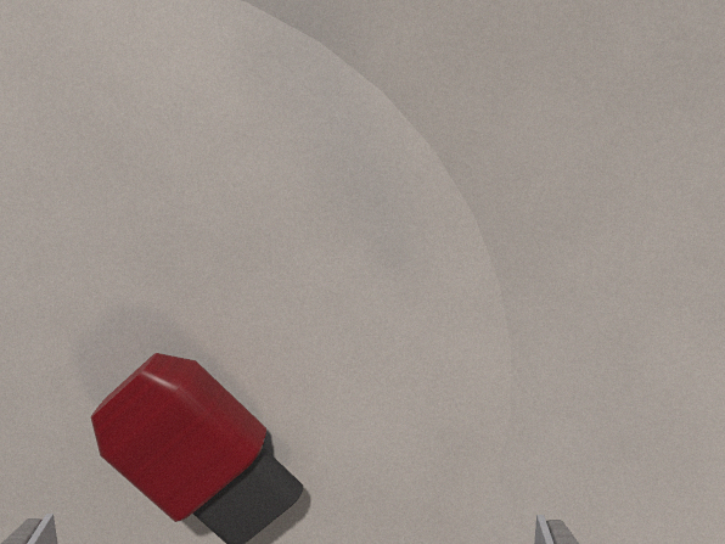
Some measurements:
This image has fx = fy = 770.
Give me the range from the camera to the plug @ (194, 449).
A. 7.2 cm B. 13.4 cm C. 24.8 cm D. 46.2 cm
B
What's the distance from my viewpoint to the plate @ (380, 256)?
A. 54.7 cm B. 27.2 cm C. 13.5 cm
C
How far from the camera would you say the spot at pixel (522, 520) is?
A. 10.1 cm B. 21.6 cm C. 14.8 cm D. 6.9 cm
C
Depth reading at the spot at pixel (127, 93)?
A. 43.6 cm B. 23.6 cm C. 12.8 cm D. 6.9 cm
C
how far away is the spot at pixel (130, 60) from the camera in this shot
A. 12.6 cm B. 25.3 cm C. 6.3 cm
A
Distance between the spot at pixel (670, 386) and the plate @ (380, 256) please
A. 3.6 cm B. 2.3 cm C. 5.5 cm D. 1.5 cm
C
distance the spot at pixel (522, 520) and the plug @ (194, 449)
A. 11.9 cm B. 1.8 cm C. 6.3 cm D. 3.4 cm
C
Depth to the spot at pixel (670, 386), please.
A. 13.3 cm B. 6.3 cm C. 3.0 cm D. 28.0 cm
A
